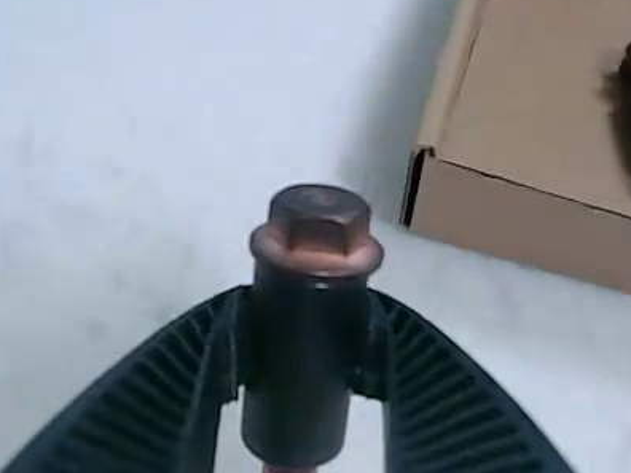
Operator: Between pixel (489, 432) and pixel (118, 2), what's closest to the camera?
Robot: That would be pixel (489, 432).
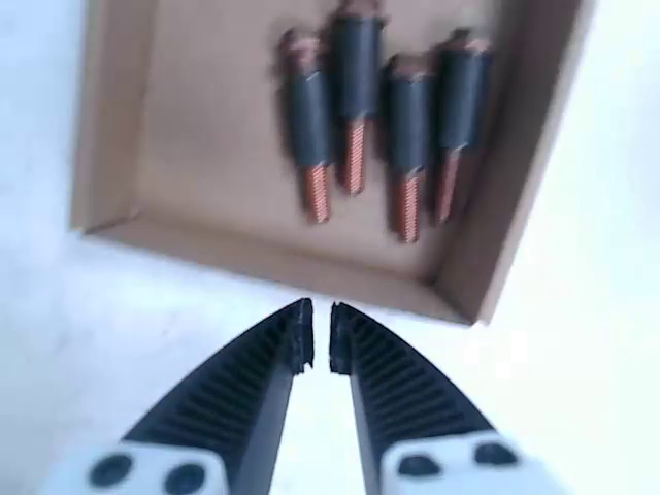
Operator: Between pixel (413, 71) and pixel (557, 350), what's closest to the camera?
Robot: That would be pixel (413, 71).
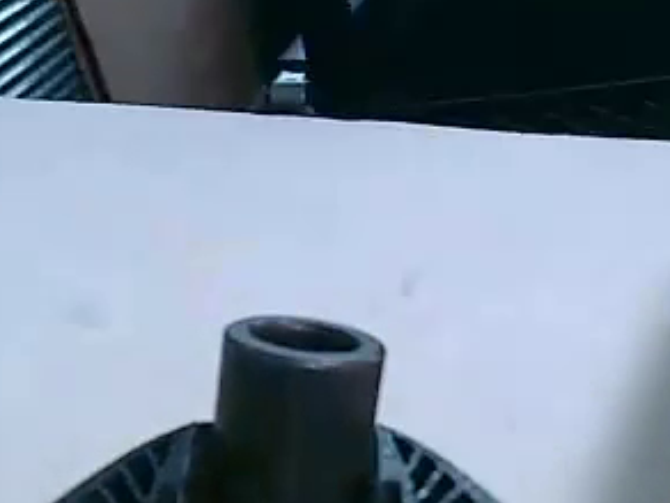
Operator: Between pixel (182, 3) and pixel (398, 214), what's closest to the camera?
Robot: That would be pixel (398, 214).
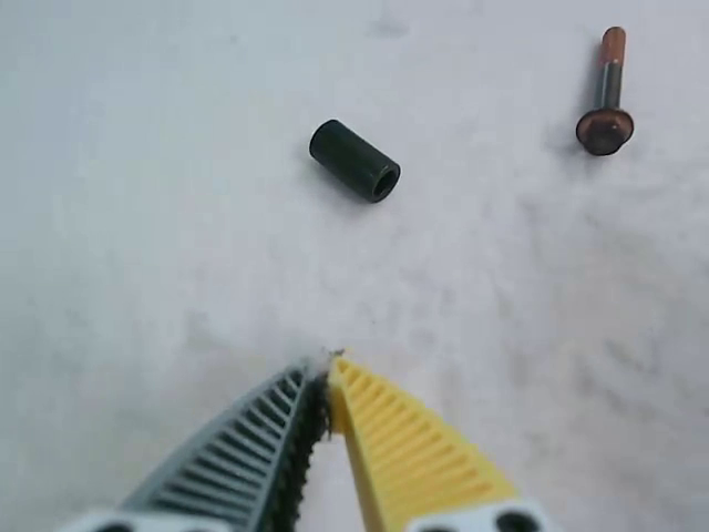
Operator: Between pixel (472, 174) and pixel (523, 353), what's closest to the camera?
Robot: That would be pixel (523, 353).
